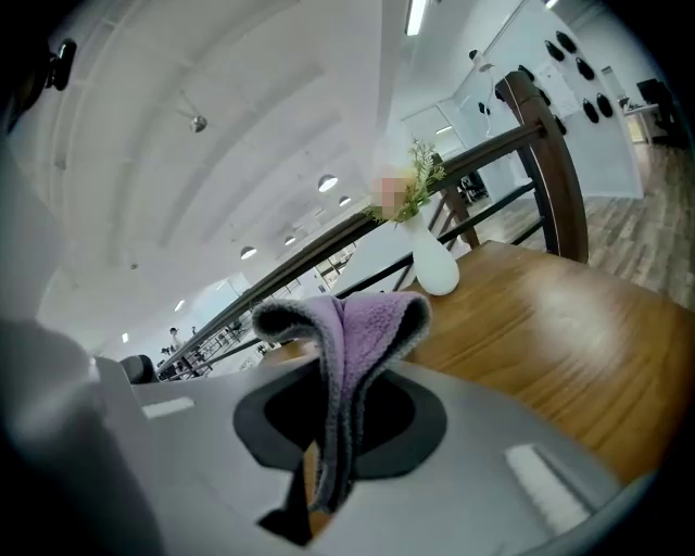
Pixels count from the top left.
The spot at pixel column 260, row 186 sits 4.583 meters from the camera.
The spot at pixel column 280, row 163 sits 4.186 meters from the camera.
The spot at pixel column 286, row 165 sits 4.382 meters from the camera.
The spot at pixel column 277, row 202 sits 5.828 meters from the camera.
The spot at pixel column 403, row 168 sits 0.299 meters from the camera.
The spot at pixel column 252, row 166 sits 3.707 meters from the camera.
